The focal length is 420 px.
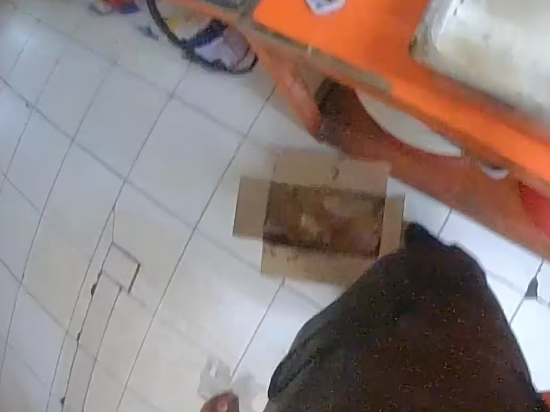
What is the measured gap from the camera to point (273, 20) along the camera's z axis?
2.239 ft

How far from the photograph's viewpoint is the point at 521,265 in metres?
1.331

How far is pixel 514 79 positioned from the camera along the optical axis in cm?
56.9

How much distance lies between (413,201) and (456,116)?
0.907m

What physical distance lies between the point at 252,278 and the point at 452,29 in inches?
46.09

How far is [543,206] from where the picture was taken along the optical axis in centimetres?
121.6

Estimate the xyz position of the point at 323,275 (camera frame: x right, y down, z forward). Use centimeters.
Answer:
(14.3, 21.0, 123.6)

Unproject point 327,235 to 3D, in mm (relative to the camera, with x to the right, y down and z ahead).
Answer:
(156, 88, 1231)

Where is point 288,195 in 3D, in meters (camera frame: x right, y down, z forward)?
(0.040, -0.031, 1.268)

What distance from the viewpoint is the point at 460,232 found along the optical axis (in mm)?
1395

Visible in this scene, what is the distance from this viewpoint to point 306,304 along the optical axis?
4.941 feet

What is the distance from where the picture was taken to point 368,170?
1.273 meters

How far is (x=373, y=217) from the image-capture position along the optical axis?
1211 millimetres

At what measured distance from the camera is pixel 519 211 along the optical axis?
1.259 m
